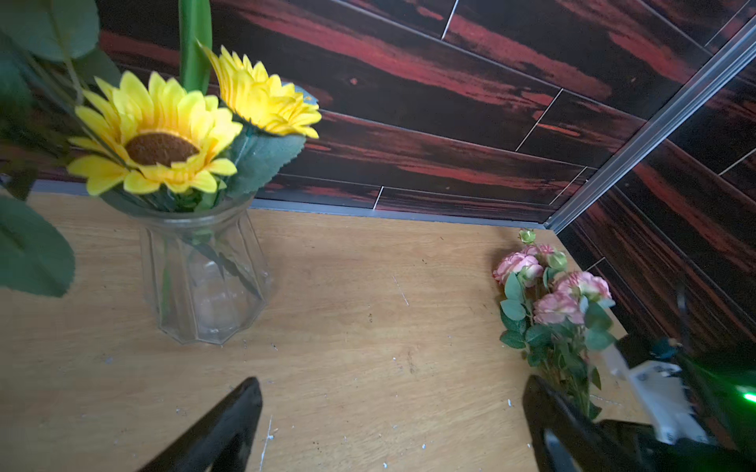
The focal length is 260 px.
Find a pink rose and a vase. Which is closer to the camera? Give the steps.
Pink rose: pixel (557, 307), depth: about 39.7 cm
Vase: pixel (190, 238), depth: about 16.5 cm
Compare the depths: 16.5 < 39.7
Answer: vase
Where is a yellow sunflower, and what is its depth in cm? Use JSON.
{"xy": [166, 128], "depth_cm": 15.5}
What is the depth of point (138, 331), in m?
0.262
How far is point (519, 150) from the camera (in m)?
0.491
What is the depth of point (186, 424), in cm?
23.4
